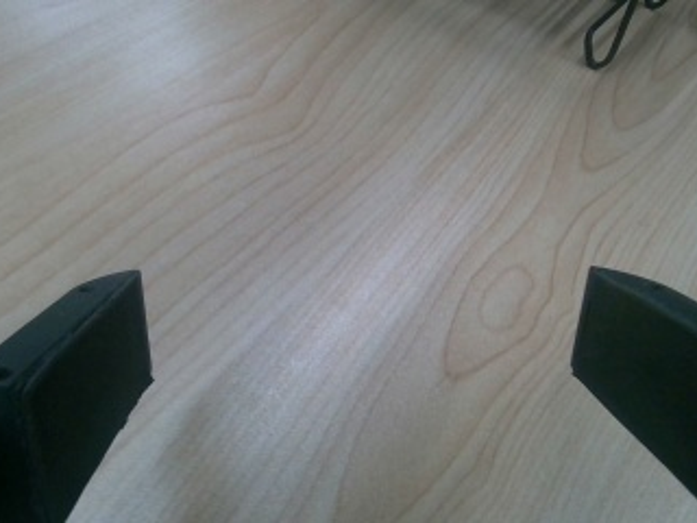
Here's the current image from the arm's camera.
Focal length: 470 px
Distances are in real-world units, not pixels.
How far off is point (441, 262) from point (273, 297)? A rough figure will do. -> Around 53 mm
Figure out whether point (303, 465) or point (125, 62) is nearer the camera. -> Point (303, 465)
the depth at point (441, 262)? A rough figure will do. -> Around 151 mm
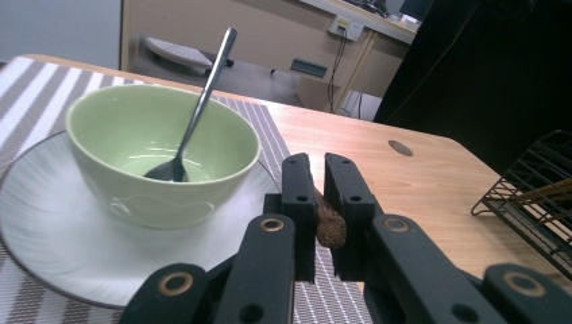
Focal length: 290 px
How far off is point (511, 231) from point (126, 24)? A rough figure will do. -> Around 1446 mm
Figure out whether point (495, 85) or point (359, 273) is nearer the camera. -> Point (359, 273)
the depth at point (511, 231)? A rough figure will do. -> Around 415 mm
